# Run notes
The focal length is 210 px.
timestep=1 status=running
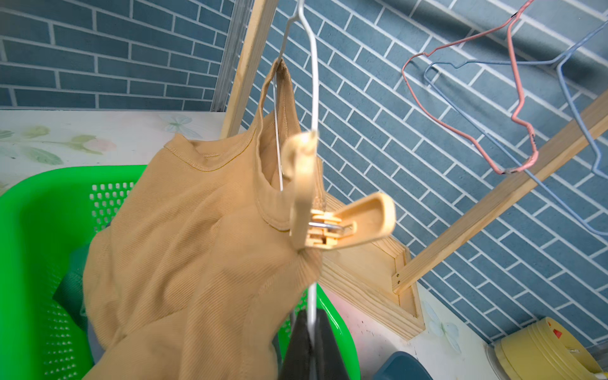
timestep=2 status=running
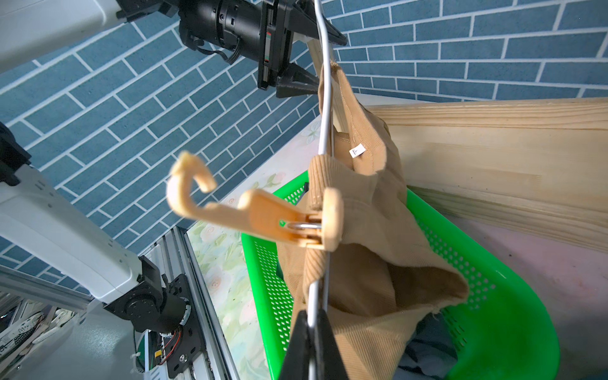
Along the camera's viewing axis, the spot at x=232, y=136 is 679 mm out.
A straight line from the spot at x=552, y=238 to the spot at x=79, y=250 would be 640 mm long.
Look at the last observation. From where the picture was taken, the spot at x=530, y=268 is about 284 mm away.
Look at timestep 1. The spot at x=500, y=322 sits 563 mm from the camera.
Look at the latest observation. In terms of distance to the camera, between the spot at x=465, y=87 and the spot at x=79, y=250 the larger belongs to the spot at x=465, y=87.
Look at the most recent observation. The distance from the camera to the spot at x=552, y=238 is 292 mm.
